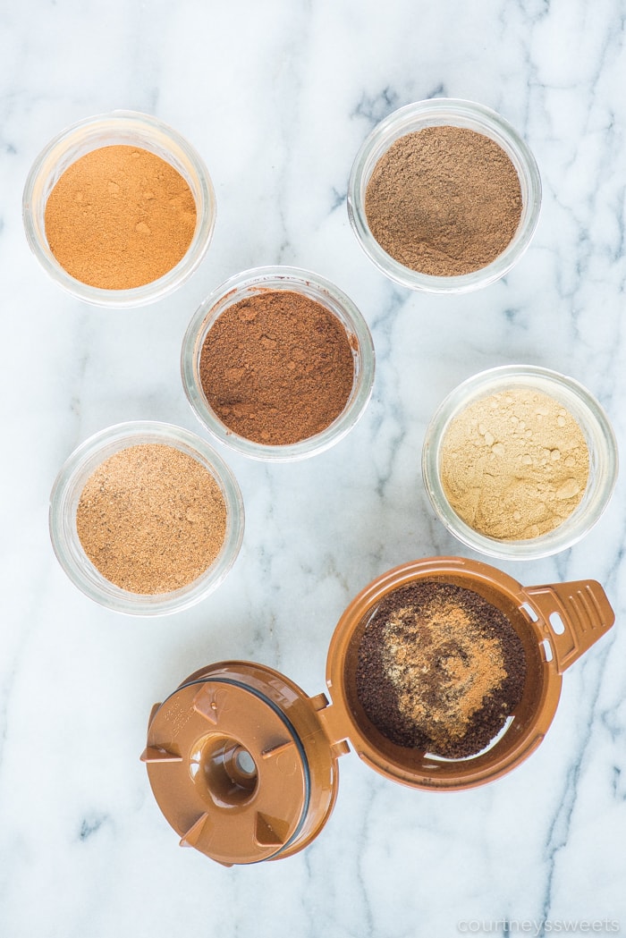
(1) Judge whether the brown plastic grinder cup lies more than 47 centimeters away from the camera. (Y/N)
Solution: N
(2) Judge whether the glass jar located at (460, 120) lies more than 30 centimeters away from the camera. (Y/N)
Solution: N
(3) Judge whether the jar rim located at (98, 138) lies more than 40 centimeters away from the camera. (Y/N)
Solution: N
